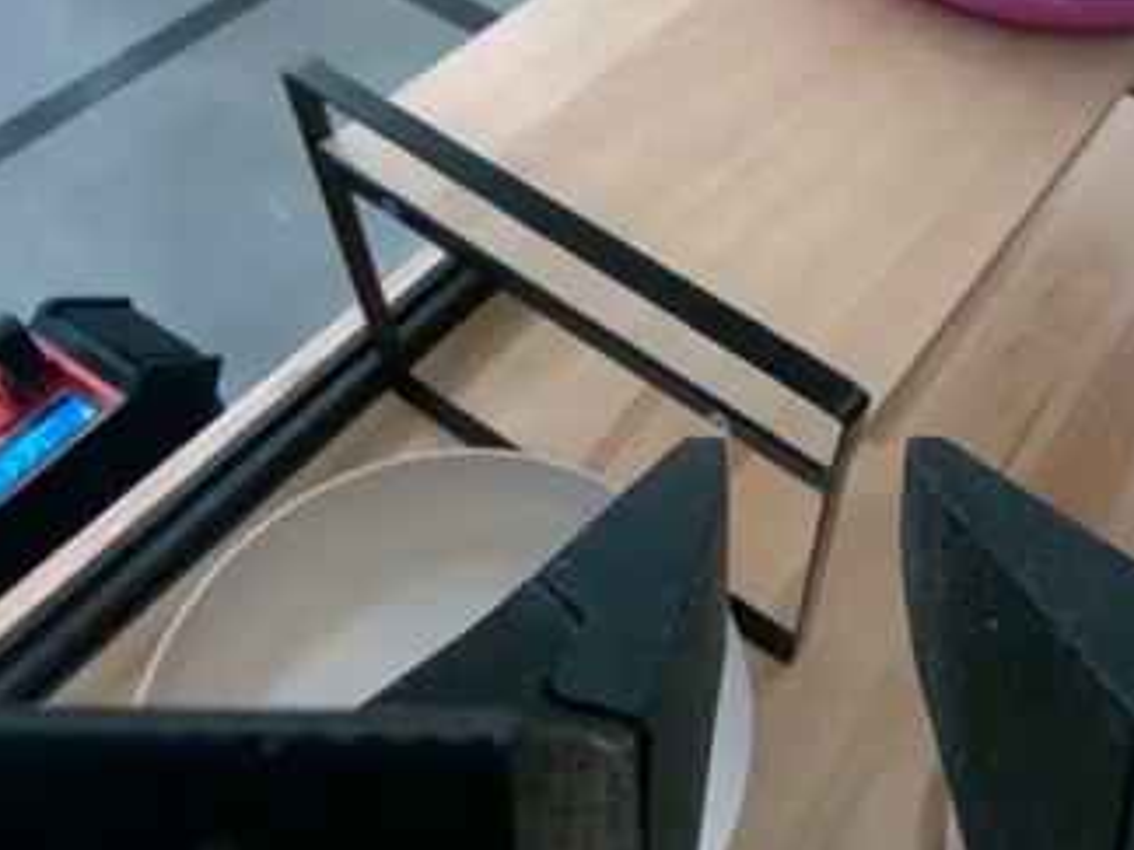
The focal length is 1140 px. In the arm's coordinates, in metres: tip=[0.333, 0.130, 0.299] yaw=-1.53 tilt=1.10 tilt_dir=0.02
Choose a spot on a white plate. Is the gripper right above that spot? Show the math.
White plate: pixel (386, 561)
Spot straight below the gripper: below the picture
Gap right in the picture ≈ -0.122 m
Gap up in the picture ≈ 0.153 m
Picture right, in the arm's axes = (cos(yaw), sin(yaw)) = (cos(-1.53), sin(-1.53)) = (0.041, -0.999)
Picture up, in the arm's axes = (-sin(yaw), cos(yaw)) = (0.999, 0.041)
Move = gap right × picture right + gap up × picture up = -0.122 × (0.041, -0.999) + 0.153 × (0.999, 0.041) = (0.148, 0.128) m
Target = tip + move = (0.333, 0.130) + (0.148, 0.128) = (0.481, 0.258) m
Distance to move = √(0.148² + 0.128²) = 0.196 m
Lined up (within 0.02 m)? 0.196 ≥ 0.02, so no
